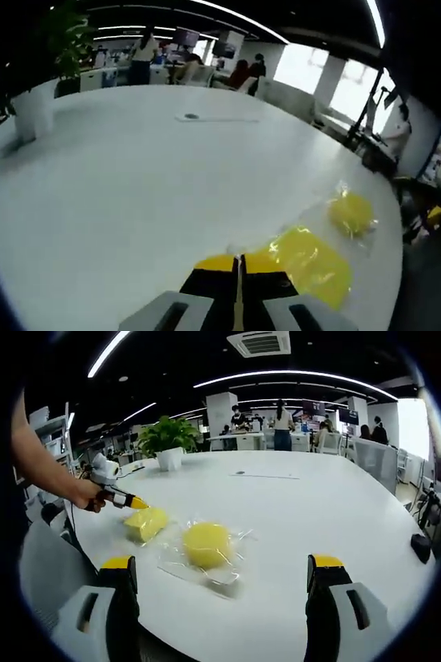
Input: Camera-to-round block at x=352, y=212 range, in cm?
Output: The round block at x=352, y=212 appears at a camera distance of 18 cm.
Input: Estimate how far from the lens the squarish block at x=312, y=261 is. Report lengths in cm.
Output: Relative to the camera, the squarish block at x=312, y=261 sits at a depth of 11 cm.
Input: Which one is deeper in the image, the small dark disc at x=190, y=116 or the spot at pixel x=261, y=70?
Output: Measured from the camera, the farther of the spot at pixel x=261, y=70 and the small dark disc at x=190, y=116 is the spot at pixel x=261, y=70.
